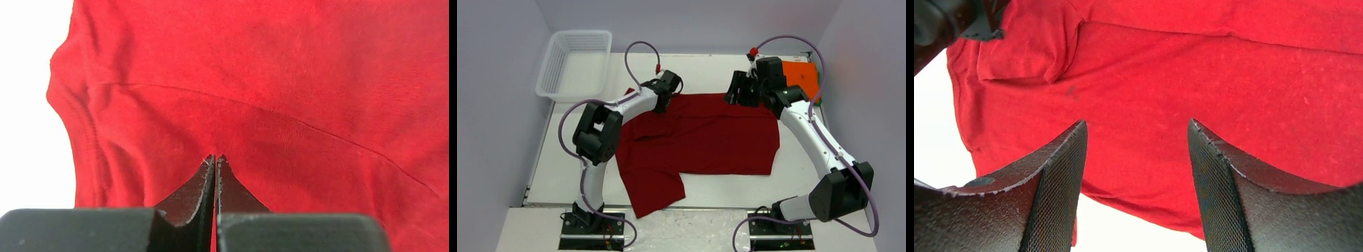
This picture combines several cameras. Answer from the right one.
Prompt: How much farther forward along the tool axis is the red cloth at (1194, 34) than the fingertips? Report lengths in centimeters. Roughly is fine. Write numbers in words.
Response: Seventeen centimetres

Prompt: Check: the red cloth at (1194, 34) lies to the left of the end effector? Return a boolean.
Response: False

